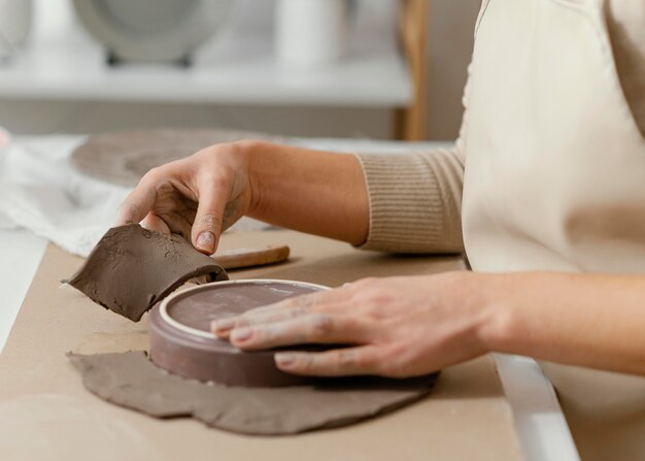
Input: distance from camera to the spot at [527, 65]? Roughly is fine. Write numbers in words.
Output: one hundred fourteen centimetres
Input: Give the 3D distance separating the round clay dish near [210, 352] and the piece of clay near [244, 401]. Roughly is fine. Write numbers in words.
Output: four centimetres
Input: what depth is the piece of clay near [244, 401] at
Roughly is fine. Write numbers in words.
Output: one hundred one centimetres
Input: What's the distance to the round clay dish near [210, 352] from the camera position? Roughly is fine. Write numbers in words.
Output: one hundred three centimetres
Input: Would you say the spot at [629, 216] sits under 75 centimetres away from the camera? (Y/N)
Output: N
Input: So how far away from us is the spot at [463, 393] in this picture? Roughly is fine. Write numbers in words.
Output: one hundred five centimetres
